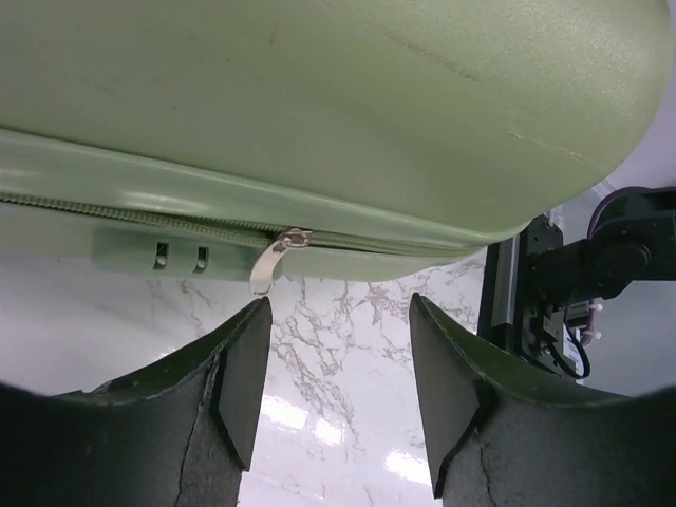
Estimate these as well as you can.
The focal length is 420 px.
**Would a right-to-left scan of this photo reach the luggage at (376, 139) before the zipper track at (255, 235)?
A) yes
B) no**
A) yes

**In a mirrored copy of this image, which would be further left, the luggage at (376, 139) or the zipper track at (255, 235)?
A) the zipper track
B) the luggage**
B) the luggage

**In pixel coordinates with the origin at the top-left and y increasing downward, which has the smaller y value: the luggage at (376, 139) or the zipper track at (255, 235)?
A) the luggage
B) the zipper track**
A) the luggage

**Scanning this photo from bottom to top, which do you reach first, the zipper track at (255, 235) or the luggage at (376, 139)?
A) the luggage
B) the zipper track**
B) the zipper track

